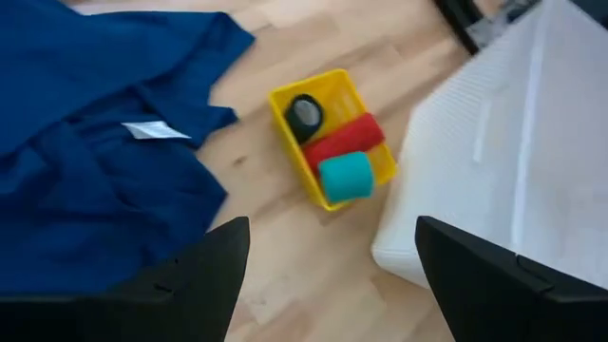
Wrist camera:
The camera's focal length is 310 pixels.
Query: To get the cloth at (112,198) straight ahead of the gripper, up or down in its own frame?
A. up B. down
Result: B
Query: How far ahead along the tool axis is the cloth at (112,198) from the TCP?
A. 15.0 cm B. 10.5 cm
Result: A
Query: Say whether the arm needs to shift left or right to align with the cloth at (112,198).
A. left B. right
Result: A
